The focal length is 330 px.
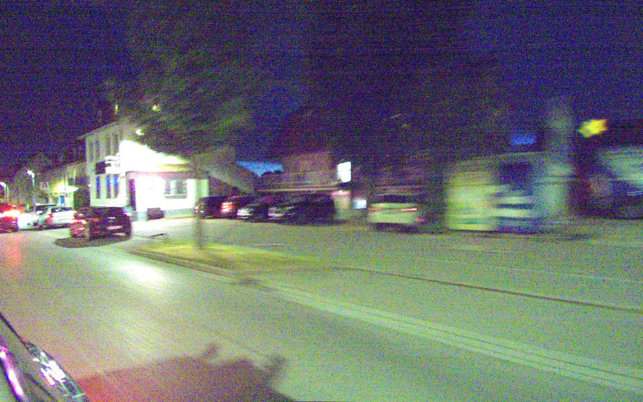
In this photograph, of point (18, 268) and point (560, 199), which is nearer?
point (18, 268)

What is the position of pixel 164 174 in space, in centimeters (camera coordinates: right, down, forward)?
(-1153, -186, 2532)

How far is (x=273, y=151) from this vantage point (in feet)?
101

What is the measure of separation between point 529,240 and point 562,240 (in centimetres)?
71

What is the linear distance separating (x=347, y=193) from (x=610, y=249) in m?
18.8

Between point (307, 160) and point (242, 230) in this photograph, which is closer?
point (242, 230)

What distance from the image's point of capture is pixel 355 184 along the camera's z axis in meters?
25.0

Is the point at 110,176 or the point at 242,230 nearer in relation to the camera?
the point at 242,230

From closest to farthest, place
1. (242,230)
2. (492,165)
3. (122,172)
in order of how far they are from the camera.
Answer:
1. (492,165)
2. (242,230)
3. (122,172)

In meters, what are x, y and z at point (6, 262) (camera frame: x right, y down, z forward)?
(-8.47, 1.65, 9.13)

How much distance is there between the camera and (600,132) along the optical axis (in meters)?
37.9

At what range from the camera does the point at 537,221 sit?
30.3 ft

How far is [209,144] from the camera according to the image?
8924 millimetres

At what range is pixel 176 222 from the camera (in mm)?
20523

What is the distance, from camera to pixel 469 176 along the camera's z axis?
10.6 meters

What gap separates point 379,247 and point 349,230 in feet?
13.1

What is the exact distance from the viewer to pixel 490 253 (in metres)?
7.46

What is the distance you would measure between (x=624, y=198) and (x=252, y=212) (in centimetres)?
1667

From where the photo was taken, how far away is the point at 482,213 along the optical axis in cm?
1010

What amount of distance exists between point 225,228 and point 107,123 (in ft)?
57.2

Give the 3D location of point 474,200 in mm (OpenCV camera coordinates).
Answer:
(4838, 4, 10211)

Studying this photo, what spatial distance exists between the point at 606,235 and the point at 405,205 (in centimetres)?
554

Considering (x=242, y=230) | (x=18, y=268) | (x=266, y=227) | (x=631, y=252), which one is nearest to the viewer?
(x=631, y=252)
